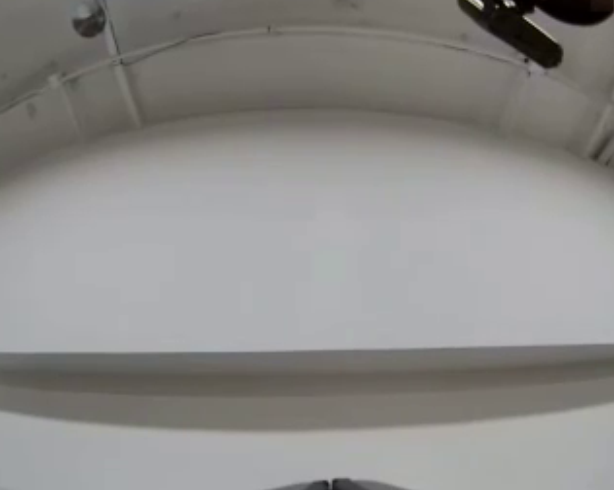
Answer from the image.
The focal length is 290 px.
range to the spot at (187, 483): 530 mm.
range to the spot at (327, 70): 1687 mm.
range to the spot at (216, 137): 1563 mm.
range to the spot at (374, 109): 1819 mm.
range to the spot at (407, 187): 1158 mm.
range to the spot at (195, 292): 777 mm.
